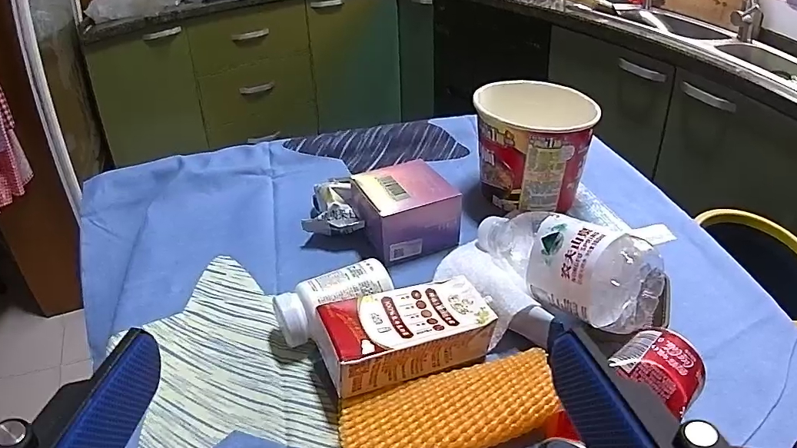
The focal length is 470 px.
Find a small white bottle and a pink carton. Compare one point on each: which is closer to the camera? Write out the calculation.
Small white bottle: pixel (368, 277), depth ≈ 33.7 cm
Pink carton: pixel (406, 204), depth ≈ 39.8 cm
Compare the depths: 33.7 < 39.8
Closer: small white bottle
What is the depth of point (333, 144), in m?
0.587
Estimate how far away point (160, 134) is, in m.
1.749
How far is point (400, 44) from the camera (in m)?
1.946
